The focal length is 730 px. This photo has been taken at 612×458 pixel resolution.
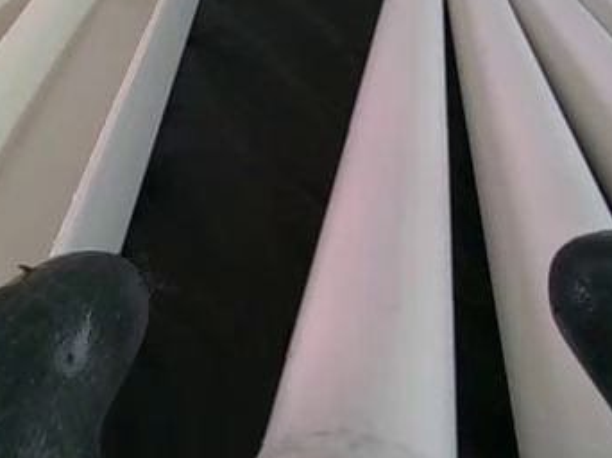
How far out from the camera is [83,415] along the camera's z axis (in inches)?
3.01

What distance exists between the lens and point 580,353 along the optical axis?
0.315 feet

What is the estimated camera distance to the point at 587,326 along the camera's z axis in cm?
9.1

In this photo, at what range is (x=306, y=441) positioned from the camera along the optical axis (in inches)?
4.29

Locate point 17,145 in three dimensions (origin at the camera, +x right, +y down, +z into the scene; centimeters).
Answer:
(-9.8, -2.8, 24.5)

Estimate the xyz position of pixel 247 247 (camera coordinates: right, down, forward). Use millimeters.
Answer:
(-18, 6, 229)

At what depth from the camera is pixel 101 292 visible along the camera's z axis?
87 millimetres

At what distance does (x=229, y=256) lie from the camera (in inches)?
8.90

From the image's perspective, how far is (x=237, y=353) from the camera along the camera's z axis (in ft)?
0.627

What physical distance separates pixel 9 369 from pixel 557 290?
70 millimetres

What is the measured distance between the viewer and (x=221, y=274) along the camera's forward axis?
219 mm

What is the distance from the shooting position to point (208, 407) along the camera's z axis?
17.3 cm

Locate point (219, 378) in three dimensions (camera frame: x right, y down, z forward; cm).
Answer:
(-2.2, 3.7, 18.2)
